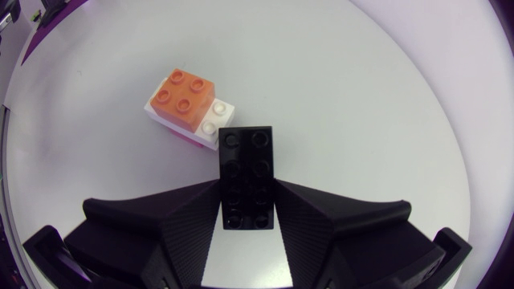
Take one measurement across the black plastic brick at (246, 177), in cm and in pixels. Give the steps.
Actual size ~ 2.9 cm
Opposite edges: (220, 179), (273, 177)
Apparent size = sqrt((273 - 220)**2 + (179 - 177)**2) = 53 px
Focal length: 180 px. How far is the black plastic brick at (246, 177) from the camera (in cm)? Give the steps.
Depth = focal length * actual size / apparent size = 180 * 2.9 / 53 = 9.8 cm
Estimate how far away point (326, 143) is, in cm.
17.0
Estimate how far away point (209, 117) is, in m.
0.124
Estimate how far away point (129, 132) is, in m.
0.151
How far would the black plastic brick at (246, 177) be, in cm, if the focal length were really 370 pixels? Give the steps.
Depth = focal length * actual size / apparent size = 370 * 2.9 / 53 = 20.2 cm
